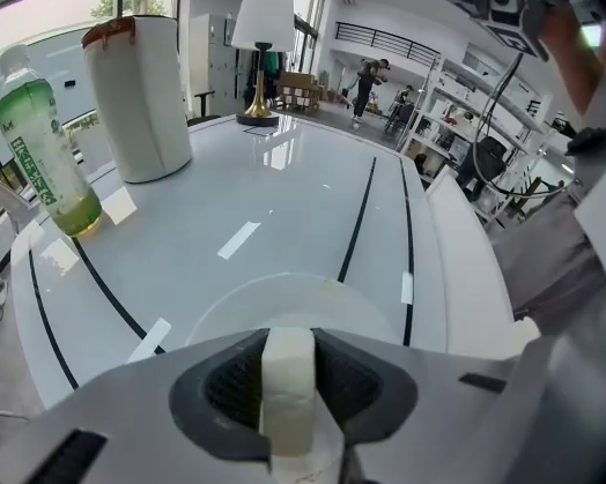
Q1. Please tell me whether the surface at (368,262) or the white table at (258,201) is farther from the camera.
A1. The white table at (258,201)

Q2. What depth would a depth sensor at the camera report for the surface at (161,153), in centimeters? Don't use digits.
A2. Nineteen centimetres

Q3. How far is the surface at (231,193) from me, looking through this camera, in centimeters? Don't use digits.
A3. Twenty-one centimetres

